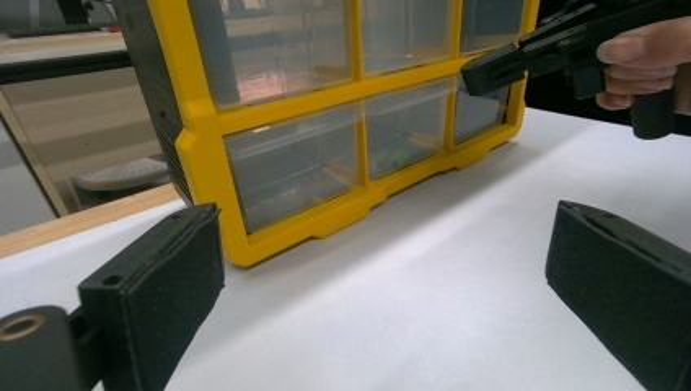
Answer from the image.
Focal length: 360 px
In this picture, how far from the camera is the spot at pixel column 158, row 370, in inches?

2.6 in or so.

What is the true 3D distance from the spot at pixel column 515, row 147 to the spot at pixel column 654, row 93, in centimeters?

~21.0 cm

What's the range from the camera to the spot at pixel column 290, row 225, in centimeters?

It's roughly 28.4 cm from the lens.

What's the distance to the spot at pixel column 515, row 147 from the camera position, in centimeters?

Maybe 44.6 cm.

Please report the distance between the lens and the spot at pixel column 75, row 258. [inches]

About 11.9 in.

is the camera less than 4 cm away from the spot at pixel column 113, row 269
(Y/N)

N

